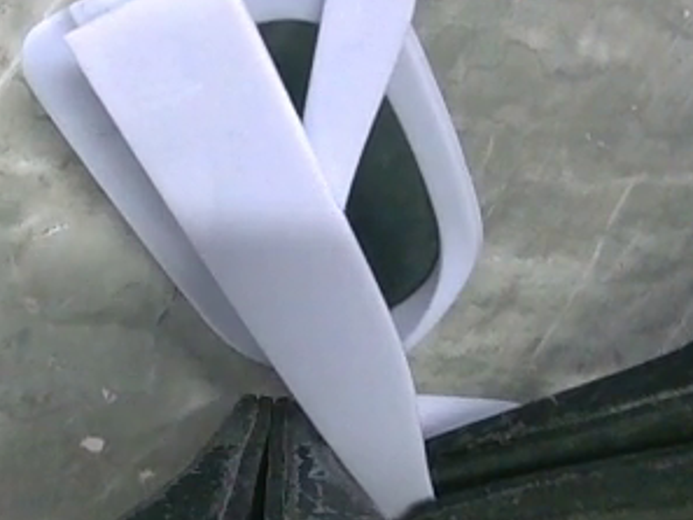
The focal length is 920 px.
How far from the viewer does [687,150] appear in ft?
0.59

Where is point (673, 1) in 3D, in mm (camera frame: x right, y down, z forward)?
(59, -46, 169)

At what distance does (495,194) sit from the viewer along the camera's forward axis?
0.541 feet

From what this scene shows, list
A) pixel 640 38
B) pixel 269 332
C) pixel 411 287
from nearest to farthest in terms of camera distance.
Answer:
pixel 269 332, pixel 411 287, pixel 640 38

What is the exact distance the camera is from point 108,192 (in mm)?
131

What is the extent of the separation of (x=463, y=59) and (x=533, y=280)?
0.04 m

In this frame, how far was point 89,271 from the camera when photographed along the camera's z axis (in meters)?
0.14

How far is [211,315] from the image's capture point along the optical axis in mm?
145

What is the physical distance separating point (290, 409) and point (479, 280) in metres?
0.05

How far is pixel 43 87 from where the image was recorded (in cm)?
12.4

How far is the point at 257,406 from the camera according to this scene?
13.6cm

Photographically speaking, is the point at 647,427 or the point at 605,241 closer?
the point at 647,427

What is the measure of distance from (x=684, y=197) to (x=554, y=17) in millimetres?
47

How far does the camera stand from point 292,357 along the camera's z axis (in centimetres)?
11.4

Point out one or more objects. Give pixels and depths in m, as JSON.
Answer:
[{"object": "sunglasses", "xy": [267, 185], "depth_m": 0.103}]

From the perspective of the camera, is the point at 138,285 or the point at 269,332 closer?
the point at 269,332

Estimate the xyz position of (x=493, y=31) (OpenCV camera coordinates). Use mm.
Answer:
(24, -38, 156)

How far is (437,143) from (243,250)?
0.04 meters
